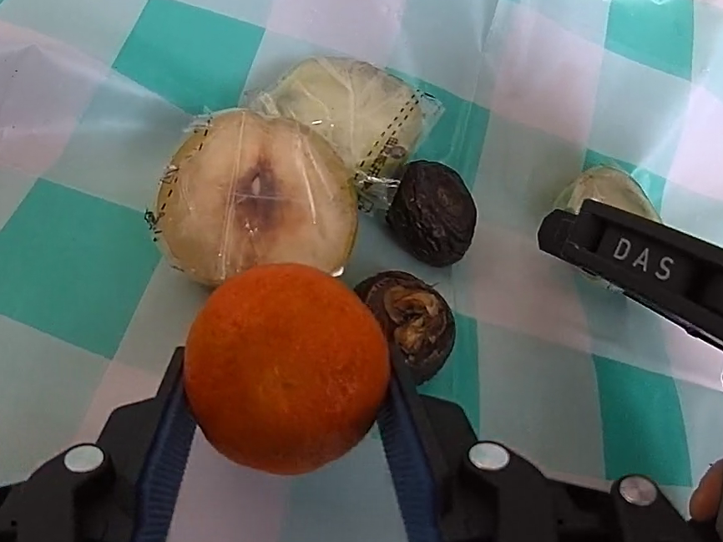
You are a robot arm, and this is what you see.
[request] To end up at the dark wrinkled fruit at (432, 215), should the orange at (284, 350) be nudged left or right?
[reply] right
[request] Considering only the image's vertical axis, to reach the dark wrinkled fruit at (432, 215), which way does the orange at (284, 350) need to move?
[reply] up
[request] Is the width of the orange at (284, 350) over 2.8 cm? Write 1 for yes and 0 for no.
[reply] 1
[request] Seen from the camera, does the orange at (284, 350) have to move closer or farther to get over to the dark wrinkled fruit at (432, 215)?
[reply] farther
